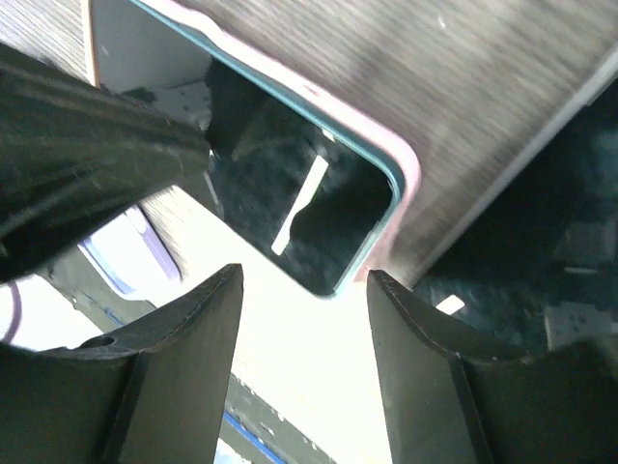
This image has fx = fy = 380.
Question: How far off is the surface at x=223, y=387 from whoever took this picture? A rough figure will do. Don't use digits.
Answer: five inches

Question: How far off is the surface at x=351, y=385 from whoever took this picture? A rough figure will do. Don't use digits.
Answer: eight inches

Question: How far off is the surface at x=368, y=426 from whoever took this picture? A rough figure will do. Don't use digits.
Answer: nine inches

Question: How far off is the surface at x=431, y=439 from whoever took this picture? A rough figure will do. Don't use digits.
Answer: three inches

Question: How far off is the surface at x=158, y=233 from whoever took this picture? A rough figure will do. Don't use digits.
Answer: nine inches

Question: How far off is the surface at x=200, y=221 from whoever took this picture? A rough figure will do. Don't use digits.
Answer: eight inches

